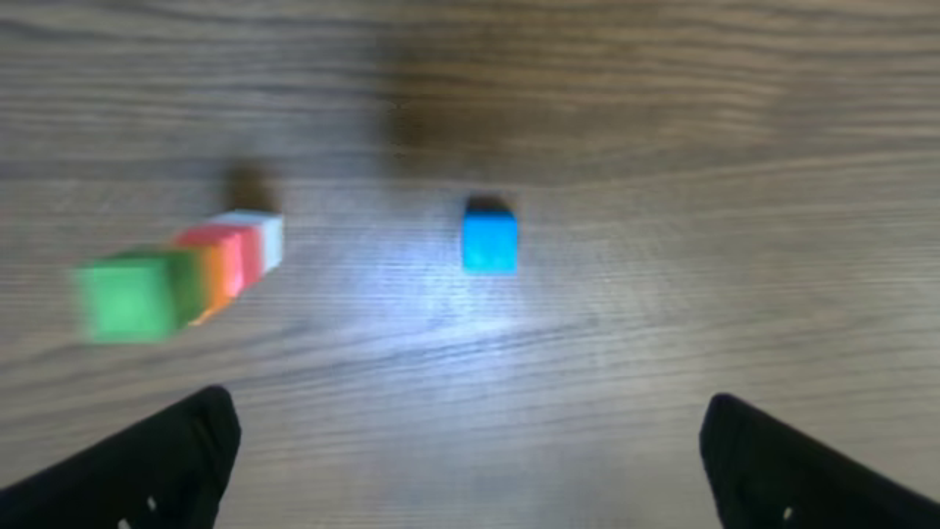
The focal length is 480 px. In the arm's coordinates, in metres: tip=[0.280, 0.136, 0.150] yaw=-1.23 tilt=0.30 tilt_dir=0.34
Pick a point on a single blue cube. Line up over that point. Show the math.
Single blue cube: pixel (488, 238)
Going straight down, the gripper lands at: (472, 277)
Gap right in the picture ~ 0.007 m
Gap up in the picture ~ 0.020 m
Picture right, in the arm's axes = (cos(yaw), sin(yaw)) = (cos(-1.23), sin(-1.23)) = (0.334, -0.942)
Picture up, in the arm's axes = (-sin(yaw), cos(yaw)) = (0.942, 0.334)
Move = gap right * picture right + gap up * picture up = 0.007 * (0.334, -0.942) + 0.020 * (0.942, 0.334) = (0.021, 0.000) m
Target = tip + move = (0.280, 0.136) + (0.021, 0.000) = (0.301, 0.136) m
Length of the move = sqrt(0.021**2 + 0.000**2) = 0.021 m
Lined up before moving (within 0.02 m)? 0.021 >= 0.02, so no
